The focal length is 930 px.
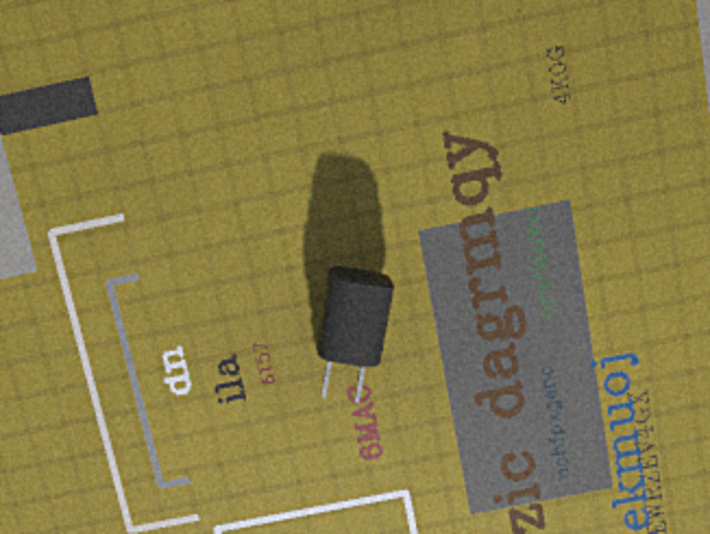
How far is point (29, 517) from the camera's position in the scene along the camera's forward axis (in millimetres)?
368

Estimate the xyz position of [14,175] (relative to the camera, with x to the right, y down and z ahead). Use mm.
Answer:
(-128, -34, 344)

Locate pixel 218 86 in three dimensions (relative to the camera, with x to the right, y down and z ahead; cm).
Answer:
(-5.0, -6.6, 34.3)

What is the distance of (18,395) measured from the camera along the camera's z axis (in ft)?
1.178

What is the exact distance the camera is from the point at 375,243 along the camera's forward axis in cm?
35.7

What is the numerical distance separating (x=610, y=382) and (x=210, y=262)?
0.163 meters

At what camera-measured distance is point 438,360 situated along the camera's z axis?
0.366 m

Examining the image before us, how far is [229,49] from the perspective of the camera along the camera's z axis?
0.341m

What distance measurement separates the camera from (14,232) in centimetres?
34.8

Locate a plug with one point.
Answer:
(353, 321)

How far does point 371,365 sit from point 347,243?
49 millimetres

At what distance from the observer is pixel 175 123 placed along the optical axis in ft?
1.130

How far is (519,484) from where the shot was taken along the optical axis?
0.377m
